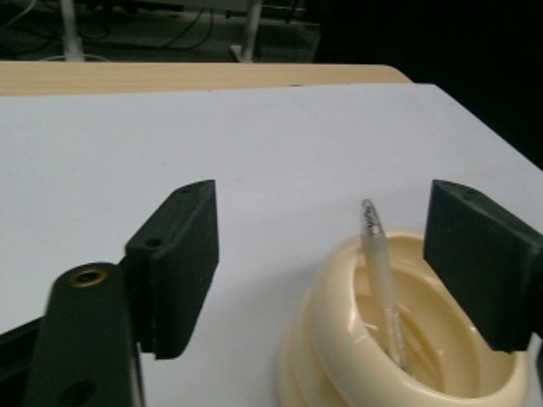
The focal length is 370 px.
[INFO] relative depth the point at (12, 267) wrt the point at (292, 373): 4.4 cm.
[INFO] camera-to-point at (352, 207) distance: 33.8 cm.
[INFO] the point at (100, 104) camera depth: 35.7 cm.
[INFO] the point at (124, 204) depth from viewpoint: 28.3 cm.
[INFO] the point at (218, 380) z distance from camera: 21.2 cm.
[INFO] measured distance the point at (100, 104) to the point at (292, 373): 30.0 cm.
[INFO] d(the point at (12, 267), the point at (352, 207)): 25.6 cm.
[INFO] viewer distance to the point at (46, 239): 24.9 cm.
